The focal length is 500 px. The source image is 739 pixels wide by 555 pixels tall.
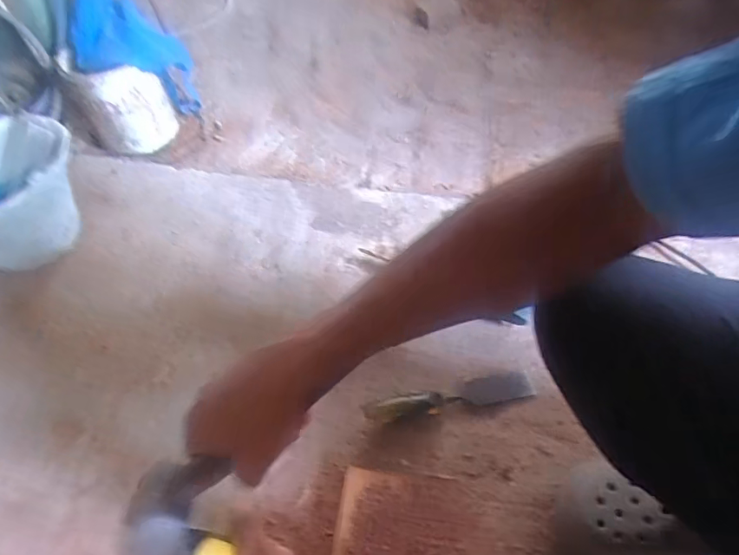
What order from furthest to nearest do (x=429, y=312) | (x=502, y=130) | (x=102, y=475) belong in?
(x=502, y=130)
(x=102, y=475)
(x=429, y=312)

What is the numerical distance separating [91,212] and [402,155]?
2.031 feet

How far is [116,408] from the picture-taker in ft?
2.32

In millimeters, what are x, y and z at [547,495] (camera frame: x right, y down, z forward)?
(222, 272, 620)

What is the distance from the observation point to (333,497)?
2.060ft

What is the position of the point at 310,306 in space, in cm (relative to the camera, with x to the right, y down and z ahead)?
(-9.7, 4.8, 81.4)

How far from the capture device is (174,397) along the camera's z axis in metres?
0.71

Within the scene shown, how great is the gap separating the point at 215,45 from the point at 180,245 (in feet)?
2.67

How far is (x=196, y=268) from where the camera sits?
0.86 metres

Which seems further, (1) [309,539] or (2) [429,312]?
(1) [309,539]

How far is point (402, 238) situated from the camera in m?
0.88

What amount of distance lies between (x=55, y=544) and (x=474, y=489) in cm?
52.4

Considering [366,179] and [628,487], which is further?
[366,179]

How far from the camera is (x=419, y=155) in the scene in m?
1.07

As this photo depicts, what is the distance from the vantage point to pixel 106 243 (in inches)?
34.94

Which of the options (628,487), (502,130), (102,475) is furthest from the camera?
(502,130)

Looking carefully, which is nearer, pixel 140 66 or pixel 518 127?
pixel 140 66

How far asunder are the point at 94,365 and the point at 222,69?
88.3cm

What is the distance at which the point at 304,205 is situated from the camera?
943 millimetres

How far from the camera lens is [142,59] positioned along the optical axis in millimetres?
1019

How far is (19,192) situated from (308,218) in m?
0.44

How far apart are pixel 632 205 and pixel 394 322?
150 millimetres

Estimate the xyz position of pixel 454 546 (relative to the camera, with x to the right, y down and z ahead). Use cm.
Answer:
(10.2, 32.0, 59.1)
